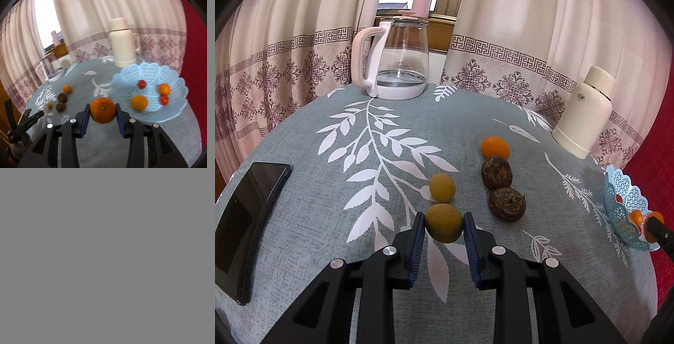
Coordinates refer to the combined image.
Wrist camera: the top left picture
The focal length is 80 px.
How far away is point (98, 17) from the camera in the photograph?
41.2 cm

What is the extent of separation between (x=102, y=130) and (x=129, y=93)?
135mm

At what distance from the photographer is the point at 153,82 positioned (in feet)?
0.765

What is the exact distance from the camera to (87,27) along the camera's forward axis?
471 mm

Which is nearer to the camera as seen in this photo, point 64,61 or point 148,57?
point 148,57

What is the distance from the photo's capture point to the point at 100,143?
0.465ft

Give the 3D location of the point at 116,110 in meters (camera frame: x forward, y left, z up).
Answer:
(0.104, -0.019, -0.034)

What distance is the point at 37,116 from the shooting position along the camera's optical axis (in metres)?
0.181

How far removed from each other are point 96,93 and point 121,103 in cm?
9.8

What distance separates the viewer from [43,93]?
385 mm

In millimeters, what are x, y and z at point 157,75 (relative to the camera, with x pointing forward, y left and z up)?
(227, -188, 33)

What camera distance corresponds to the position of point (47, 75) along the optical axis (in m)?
0.465

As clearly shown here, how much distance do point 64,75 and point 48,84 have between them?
0.487ft

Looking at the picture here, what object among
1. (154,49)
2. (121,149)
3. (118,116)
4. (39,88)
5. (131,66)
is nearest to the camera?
(118,116)

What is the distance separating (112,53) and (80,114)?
22.23 inches

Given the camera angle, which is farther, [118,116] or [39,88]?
[39,88]

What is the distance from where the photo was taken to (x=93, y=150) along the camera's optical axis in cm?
13.0
